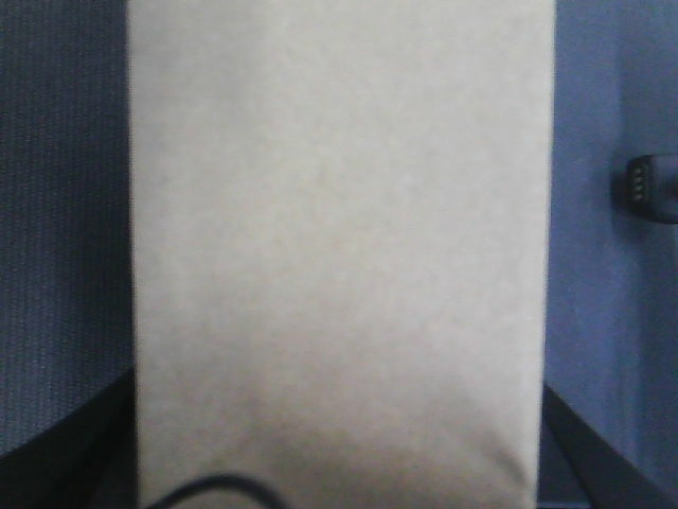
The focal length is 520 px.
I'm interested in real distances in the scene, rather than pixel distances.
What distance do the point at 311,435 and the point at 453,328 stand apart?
0.023 metres

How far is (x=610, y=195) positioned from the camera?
9.34 inches

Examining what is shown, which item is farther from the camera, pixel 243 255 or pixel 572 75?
pixel 572 75

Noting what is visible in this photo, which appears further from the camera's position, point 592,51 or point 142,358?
point 592,51

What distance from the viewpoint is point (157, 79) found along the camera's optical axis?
0.069 m

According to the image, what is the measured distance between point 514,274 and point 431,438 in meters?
0.024

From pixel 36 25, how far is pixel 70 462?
0.467 feet

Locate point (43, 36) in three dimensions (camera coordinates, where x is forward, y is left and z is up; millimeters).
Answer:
(159, 87, 60)

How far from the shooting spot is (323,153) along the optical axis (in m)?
0.069

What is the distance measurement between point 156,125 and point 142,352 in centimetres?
3.0

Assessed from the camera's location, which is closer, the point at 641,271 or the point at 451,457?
the point at 451,457

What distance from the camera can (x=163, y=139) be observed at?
69 mm

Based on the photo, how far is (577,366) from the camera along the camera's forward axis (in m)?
0.232

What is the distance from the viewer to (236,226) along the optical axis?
69 millimetres

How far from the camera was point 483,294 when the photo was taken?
6.9 cm

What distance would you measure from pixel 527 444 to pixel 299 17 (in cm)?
6.3

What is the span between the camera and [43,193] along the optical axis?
0.159 meters

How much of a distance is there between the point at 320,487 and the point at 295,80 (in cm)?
5.3

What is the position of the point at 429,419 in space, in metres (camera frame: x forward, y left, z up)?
(0.069, -0.013, -0.024)

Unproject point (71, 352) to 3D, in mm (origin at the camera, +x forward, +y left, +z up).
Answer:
(159, 78, -36)

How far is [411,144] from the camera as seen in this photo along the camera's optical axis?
0.069 meters
